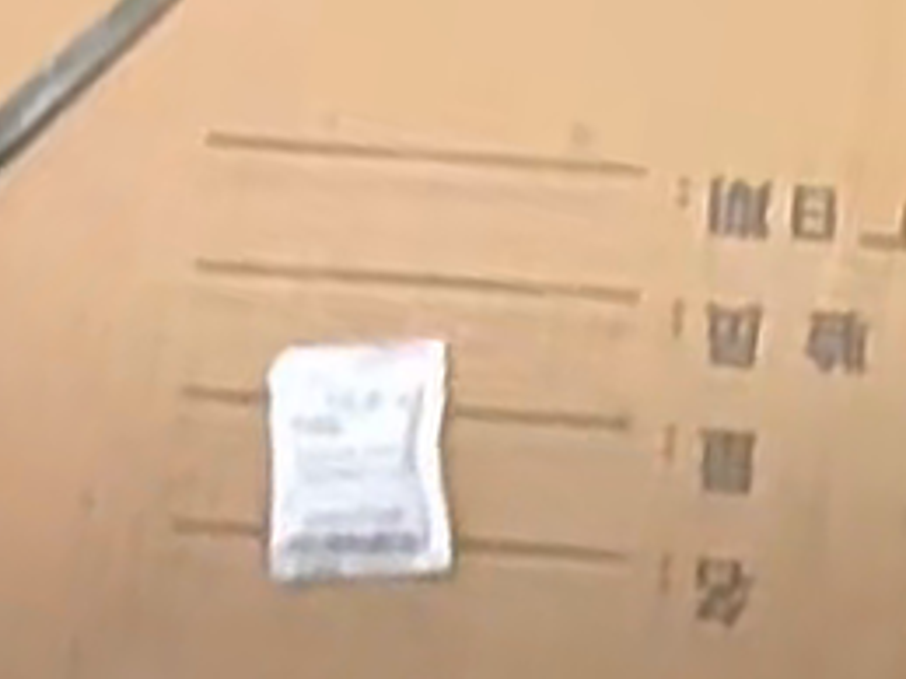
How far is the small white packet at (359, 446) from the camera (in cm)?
65.5
